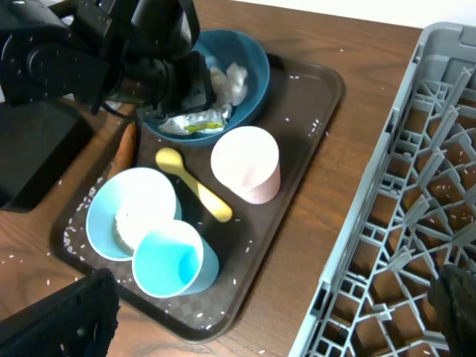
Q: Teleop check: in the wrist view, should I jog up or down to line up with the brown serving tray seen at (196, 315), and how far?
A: down 23.4 cm
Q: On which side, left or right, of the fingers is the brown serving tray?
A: left
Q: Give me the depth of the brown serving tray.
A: ~37.7 cm
